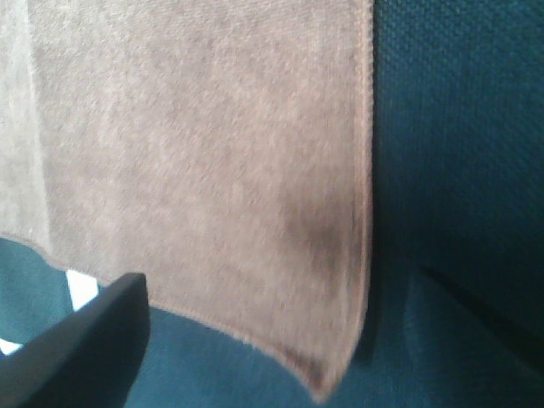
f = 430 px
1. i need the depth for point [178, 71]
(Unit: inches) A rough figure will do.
~7 in
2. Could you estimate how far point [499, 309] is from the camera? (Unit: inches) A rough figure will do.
~5 in
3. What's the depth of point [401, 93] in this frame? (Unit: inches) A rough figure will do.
~5 in
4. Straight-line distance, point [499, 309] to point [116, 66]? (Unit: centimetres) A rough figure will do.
~18 cm
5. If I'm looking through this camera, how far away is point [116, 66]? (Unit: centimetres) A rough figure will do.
~20 cm
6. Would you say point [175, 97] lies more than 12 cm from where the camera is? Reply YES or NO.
YES
